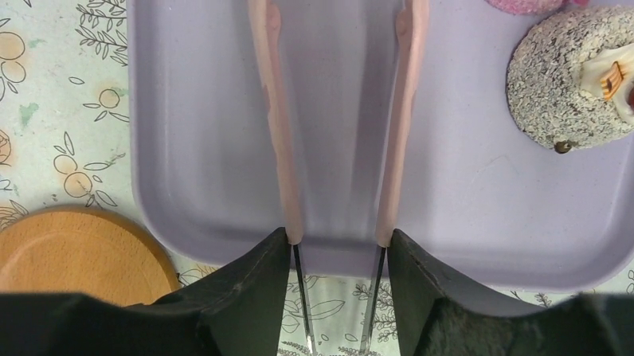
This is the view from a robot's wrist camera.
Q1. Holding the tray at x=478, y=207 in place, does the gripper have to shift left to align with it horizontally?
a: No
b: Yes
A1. a

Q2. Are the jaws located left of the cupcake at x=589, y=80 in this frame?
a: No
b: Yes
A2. b

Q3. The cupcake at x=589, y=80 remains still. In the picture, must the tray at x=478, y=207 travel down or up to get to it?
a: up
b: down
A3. a

